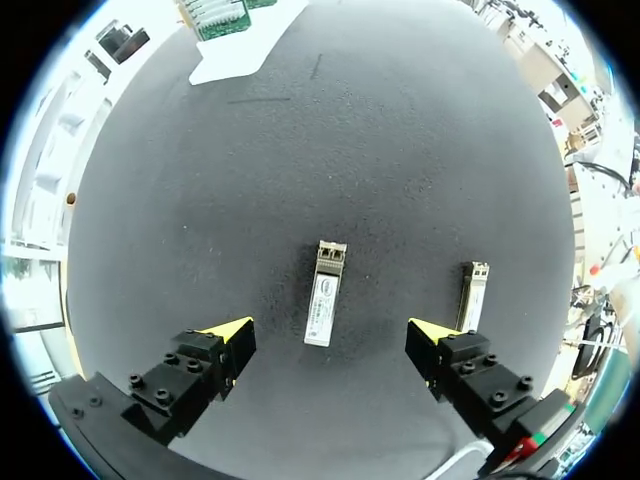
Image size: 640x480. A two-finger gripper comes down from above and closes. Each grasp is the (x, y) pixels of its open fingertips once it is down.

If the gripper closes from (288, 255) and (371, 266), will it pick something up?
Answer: Yes

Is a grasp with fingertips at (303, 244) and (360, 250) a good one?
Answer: Yes

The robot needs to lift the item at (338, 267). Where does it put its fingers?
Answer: [[292, 289], [357, 300]]

